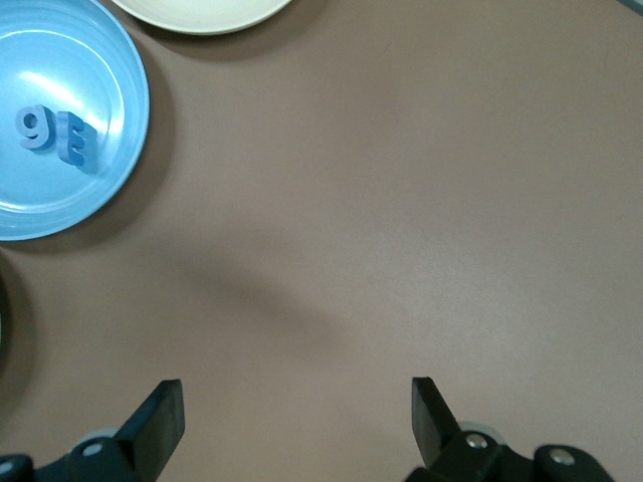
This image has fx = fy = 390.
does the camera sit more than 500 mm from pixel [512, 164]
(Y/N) N.
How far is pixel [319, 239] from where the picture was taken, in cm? 31.2
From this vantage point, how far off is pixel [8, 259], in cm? 30.4
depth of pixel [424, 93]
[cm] 31.9
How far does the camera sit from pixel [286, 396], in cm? 30.6
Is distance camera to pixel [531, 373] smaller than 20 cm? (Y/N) N.
